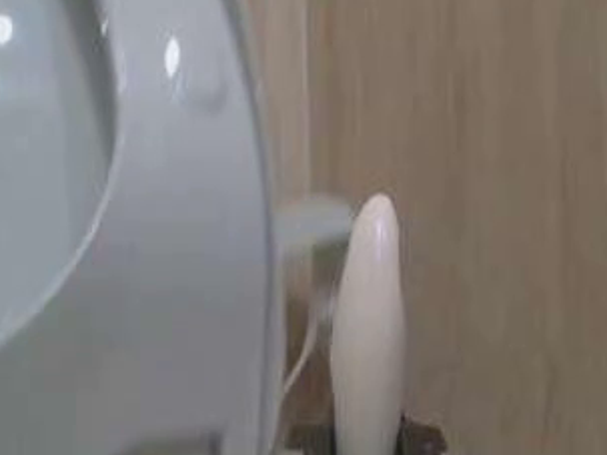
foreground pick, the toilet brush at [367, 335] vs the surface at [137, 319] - the toilet brush at [367, 335]
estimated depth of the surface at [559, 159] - 574 mm
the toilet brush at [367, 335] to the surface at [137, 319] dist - 201 mm
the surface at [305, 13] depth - 869 mm
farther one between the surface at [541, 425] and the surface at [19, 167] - the surface at [541, 425]
